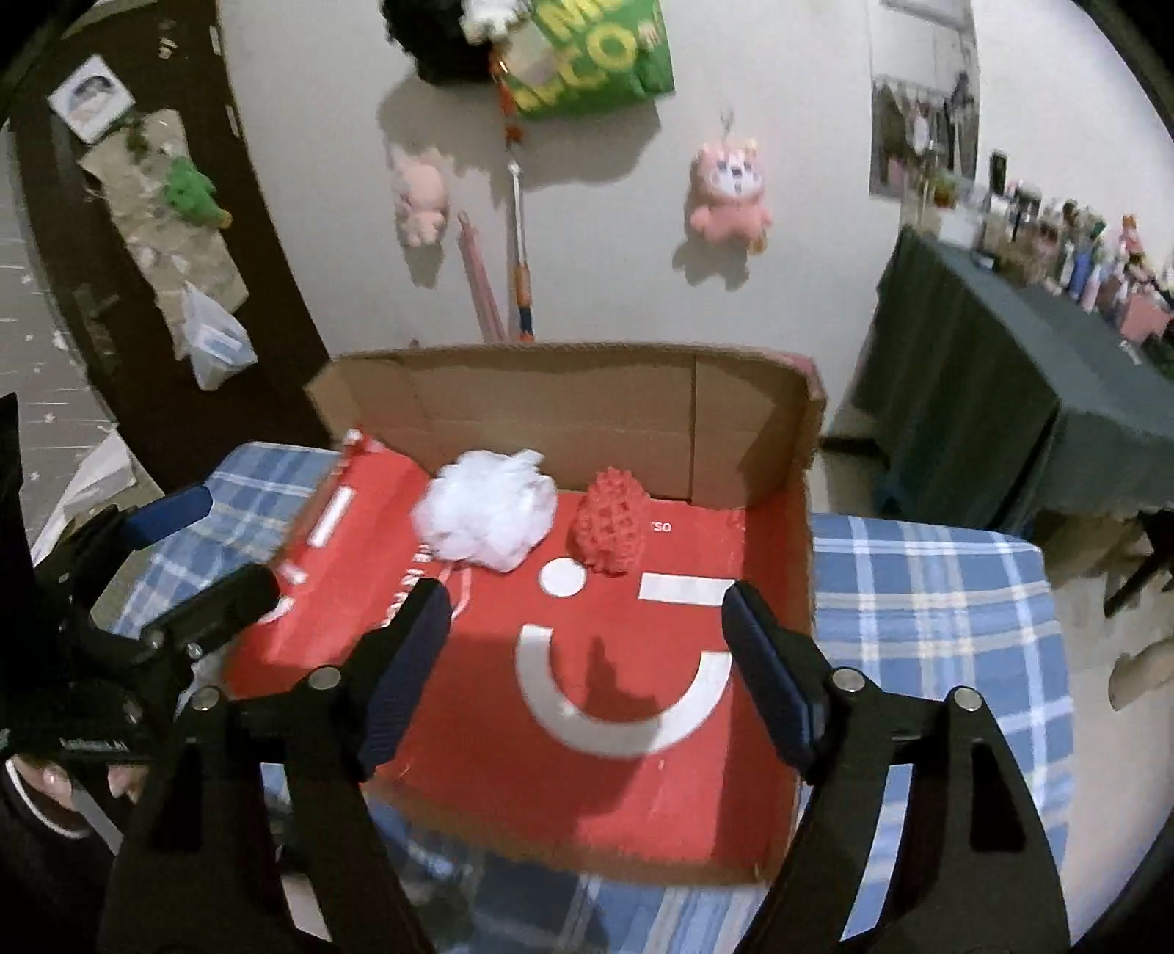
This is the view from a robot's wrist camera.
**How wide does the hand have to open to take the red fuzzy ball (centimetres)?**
About 4.7 centimetres.

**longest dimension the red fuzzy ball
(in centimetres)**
About 7.1 centimetres.

